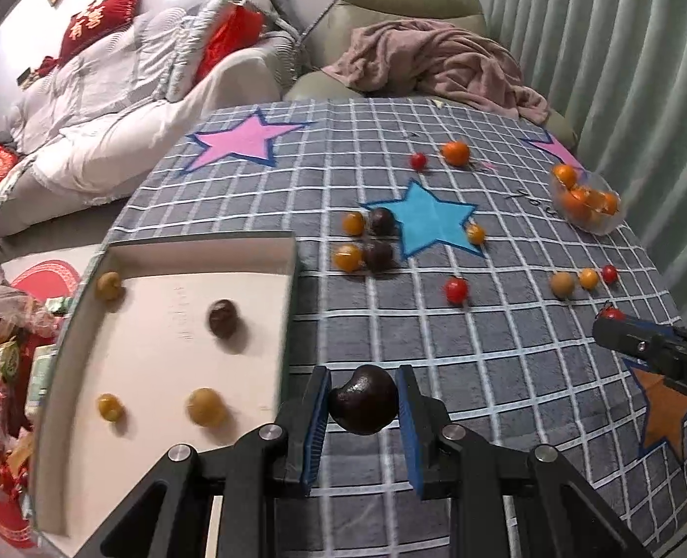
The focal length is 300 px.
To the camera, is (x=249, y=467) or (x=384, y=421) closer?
(x=249, y=467)

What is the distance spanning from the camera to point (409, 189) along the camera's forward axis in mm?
341

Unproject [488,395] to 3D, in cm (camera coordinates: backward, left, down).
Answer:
(-19.0, -10.4, 8.3)

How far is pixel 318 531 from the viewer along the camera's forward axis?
0.449 ft

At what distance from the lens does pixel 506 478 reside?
0.188 ft

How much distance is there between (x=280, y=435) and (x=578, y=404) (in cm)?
23.6

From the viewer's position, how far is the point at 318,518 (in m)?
0.142

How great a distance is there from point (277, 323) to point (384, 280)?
0.096 meters

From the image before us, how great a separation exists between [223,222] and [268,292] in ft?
0.380

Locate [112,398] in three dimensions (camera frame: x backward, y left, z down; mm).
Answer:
(-165, 174, 84)

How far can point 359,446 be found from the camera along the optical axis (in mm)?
172

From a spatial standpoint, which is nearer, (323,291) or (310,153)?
(323,291)

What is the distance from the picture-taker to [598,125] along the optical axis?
0.631 meters

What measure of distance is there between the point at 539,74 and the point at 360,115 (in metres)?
1.057

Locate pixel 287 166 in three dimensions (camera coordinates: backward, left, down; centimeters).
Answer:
(-37.5, 7.4, -14.7)

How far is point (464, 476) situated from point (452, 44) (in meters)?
1.083

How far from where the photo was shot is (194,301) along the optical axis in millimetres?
240

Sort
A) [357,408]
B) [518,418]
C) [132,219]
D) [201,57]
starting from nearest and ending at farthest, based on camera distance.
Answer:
1. [357,408]
2. [518,418]
3. [132,219]
4. [201,57]

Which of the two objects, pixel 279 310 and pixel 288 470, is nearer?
pixel 288 470

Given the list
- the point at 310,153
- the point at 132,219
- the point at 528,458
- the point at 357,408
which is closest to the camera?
the point at 528,458

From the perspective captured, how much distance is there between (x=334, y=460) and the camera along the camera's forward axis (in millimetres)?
166

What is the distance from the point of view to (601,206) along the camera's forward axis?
0.283 metres

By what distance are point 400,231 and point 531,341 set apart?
160 millimetres
